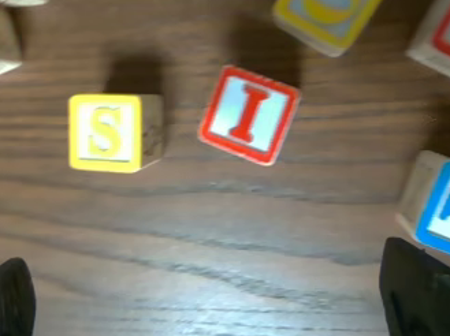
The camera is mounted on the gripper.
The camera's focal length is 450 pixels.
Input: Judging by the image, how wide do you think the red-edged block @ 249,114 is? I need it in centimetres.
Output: Probably around 3.0 cm.
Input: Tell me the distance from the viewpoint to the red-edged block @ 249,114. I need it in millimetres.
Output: Estimated at 162 mm.
